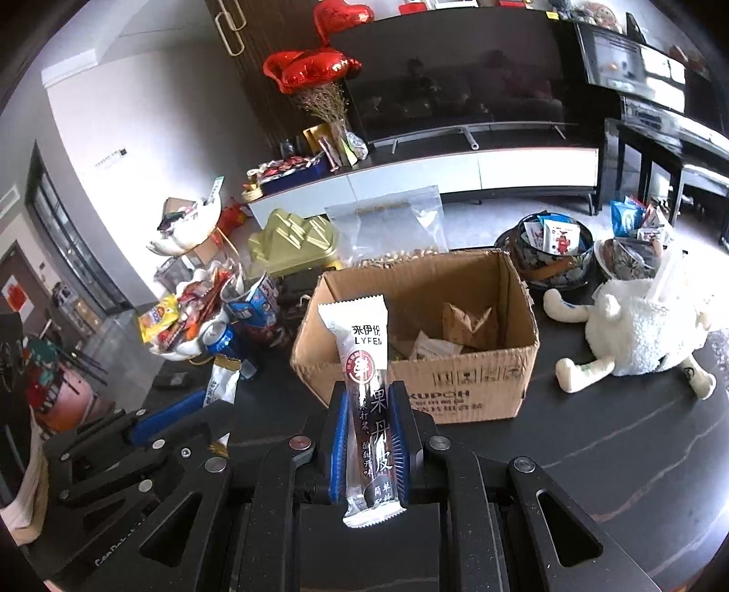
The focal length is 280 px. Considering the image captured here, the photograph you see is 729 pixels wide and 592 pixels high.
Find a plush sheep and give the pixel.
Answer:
[638,333]

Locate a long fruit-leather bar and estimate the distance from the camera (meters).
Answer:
(367, 405), 0.111 meters

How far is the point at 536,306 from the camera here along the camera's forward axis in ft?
1.32

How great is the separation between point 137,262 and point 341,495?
7.926ft

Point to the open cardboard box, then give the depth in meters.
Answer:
(474, 387), 0.247 meters

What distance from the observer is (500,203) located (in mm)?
1353

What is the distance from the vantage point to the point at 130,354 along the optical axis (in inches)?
74.59

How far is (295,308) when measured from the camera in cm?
47.4

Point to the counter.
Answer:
[615,437]

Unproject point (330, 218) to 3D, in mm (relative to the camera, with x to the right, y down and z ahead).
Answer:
(-69, -171, 483)

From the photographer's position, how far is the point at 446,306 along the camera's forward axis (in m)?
0.37

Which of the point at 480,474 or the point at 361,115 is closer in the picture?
the point at 480,474

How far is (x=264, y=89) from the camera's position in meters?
1.22

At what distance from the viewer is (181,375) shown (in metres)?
0.54

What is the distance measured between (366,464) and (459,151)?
1351 millimetres

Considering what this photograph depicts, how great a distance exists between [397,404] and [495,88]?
1629 mm

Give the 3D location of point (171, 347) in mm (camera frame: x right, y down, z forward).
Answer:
(-406, 69, 472)

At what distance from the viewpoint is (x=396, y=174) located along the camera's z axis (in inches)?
48.42

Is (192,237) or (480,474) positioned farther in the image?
(192,237)

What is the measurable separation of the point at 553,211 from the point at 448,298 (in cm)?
132.2

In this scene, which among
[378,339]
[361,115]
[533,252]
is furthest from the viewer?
[361,115]
